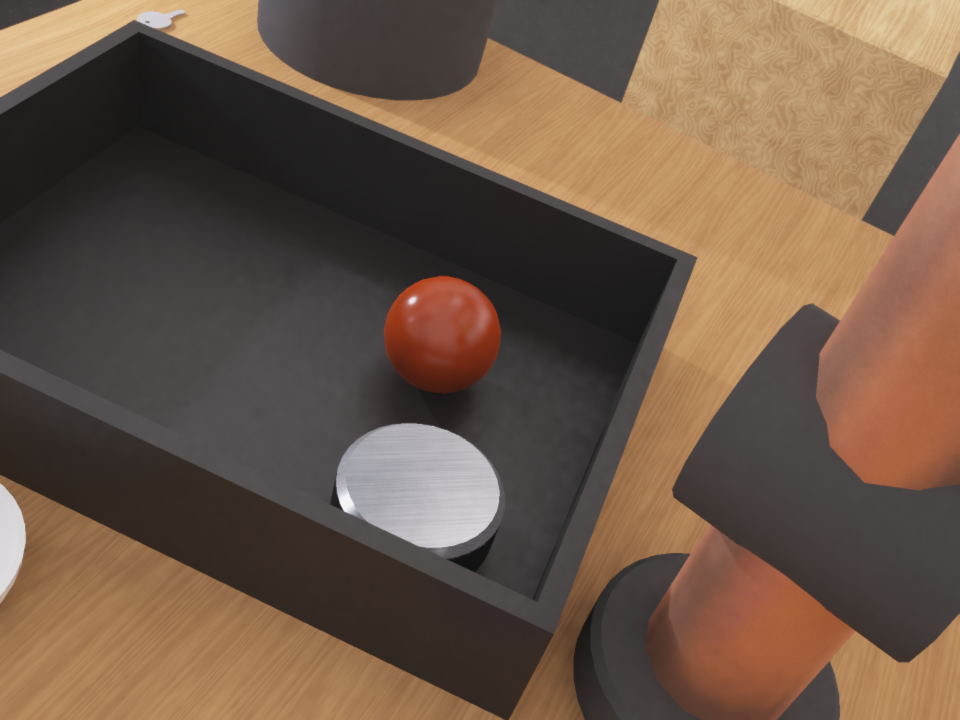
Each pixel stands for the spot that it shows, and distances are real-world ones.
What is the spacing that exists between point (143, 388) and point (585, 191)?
1.281 feet

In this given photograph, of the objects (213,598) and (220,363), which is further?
(220,363)

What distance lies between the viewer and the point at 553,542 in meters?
0.548

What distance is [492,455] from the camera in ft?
1.911

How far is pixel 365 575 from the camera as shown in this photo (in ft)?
1.458

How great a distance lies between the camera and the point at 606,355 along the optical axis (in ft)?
2.190

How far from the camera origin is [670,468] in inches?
24.11

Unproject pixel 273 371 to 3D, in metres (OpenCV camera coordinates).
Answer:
(-0.117, 0.007, 0.589)

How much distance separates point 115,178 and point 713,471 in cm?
47.2

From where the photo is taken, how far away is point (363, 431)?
22.55 inches

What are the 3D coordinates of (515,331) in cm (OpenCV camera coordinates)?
(2.3, -1.8, 66.3)

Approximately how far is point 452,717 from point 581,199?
0.445 meters

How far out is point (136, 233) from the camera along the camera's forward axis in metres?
0.645

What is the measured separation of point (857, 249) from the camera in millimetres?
840

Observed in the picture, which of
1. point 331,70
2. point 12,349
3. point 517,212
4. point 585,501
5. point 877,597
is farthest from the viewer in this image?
point 331,70

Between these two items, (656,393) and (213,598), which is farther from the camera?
(656,393)

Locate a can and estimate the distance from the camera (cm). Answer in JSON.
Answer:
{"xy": [423, 490], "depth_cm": 50.8}

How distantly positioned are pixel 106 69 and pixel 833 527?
0.530m
